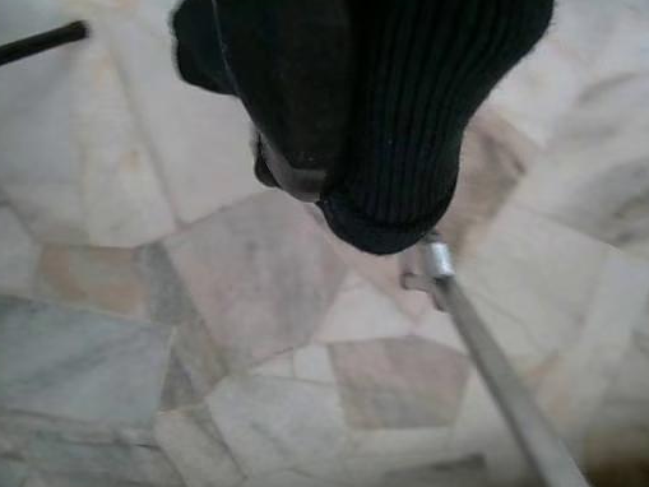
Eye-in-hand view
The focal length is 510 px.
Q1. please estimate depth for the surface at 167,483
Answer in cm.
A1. about 111.3 cm

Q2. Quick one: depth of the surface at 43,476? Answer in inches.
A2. about 42.0 in

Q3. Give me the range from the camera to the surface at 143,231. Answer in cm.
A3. about 82.2 cm

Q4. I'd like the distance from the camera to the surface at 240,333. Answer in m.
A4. about 0.929 m

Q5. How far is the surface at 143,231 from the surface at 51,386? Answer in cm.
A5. about 38.9 cm

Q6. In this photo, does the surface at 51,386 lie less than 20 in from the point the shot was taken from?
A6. no

